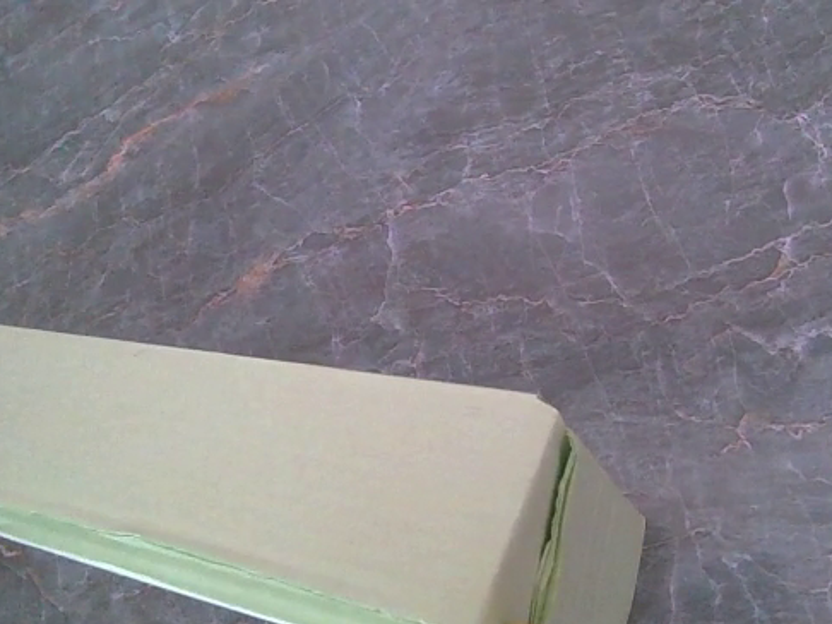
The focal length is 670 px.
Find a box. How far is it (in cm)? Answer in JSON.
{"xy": [384, 515], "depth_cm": 10.4}
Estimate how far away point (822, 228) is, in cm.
20.2
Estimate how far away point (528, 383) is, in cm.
21.8
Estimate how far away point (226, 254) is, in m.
0.274
